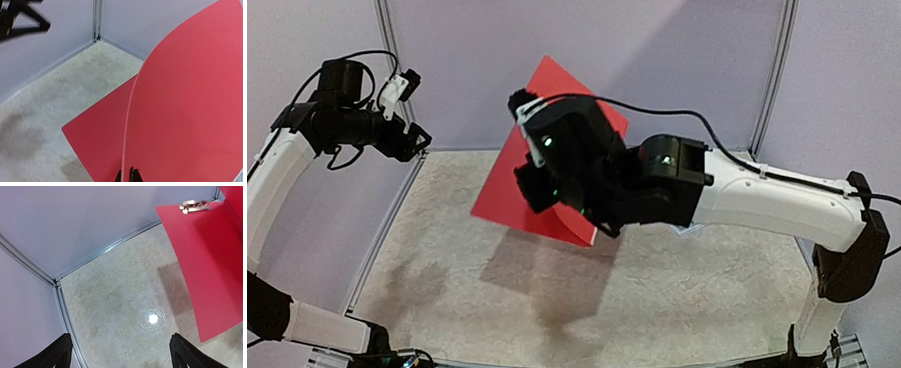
Input: Give me the depth of point (195,7).
Output: Around 496 millimeters.
Input: Give me the depth of point (57,55).
Output: Around 694 millimeters.
Input: Give me the depth of point (177,21).
Output: Around 564 millimeters.
Input: Give me the depth of point (55,40).
Output: Around 639 millimeters.
